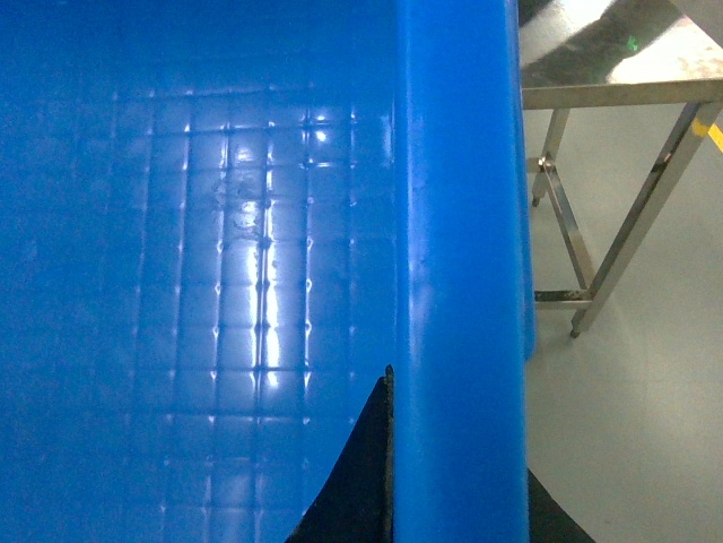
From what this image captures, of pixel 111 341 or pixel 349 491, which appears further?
pixel 111 341

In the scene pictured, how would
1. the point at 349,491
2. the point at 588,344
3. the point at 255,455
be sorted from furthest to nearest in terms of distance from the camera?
the point at 588,344 → the point at 255,455 → the point at 349,491

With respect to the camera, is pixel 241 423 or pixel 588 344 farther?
pixel 588 344

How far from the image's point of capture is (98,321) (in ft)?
0.735

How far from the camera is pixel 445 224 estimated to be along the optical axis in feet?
0.208

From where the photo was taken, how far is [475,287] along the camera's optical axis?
6.1 cm

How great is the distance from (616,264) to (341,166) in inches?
38.24

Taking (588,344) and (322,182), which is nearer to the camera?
(322,182)

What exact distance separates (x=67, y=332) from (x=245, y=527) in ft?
0.426

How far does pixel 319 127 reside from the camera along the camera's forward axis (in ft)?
0.744

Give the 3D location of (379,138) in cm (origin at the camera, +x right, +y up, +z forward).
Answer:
(0.5, 7.1, 22.4)

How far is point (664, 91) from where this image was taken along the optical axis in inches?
27.97

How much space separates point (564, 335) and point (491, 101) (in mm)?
1330

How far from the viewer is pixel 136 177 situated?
0.235 m

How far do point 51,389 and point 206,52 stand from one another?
0.611 feet

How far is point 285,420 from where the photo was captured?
20.6cm

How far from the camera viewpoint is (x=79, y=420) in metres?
0.217

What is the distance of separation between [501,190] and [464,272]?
0.013 m

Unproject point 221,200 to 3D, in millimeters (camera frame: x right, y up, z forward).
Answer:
(-74, 40, 227)

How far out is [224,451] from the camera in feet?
0.681

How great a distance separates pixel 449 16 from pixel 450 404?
57 mm

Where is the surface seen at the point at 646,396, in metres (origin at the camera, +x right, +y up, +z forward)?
(0.704, -0.292, 1.143)

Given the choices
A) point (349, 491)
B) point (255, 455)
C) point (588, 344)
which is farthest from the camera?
point (588, 344)
